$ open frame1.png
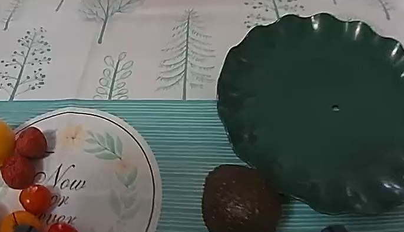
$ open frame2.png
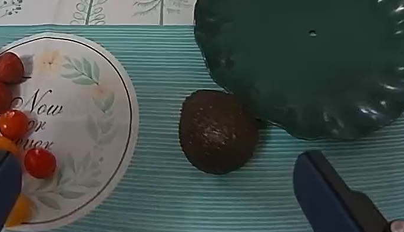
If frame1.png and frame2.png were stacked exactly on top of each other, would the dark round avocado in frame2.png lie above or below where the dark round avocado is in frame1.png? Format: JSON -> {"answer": "above"}
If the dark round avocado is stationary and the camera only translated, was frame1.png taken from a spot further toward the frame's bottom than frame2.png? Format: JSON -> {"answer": "no"}
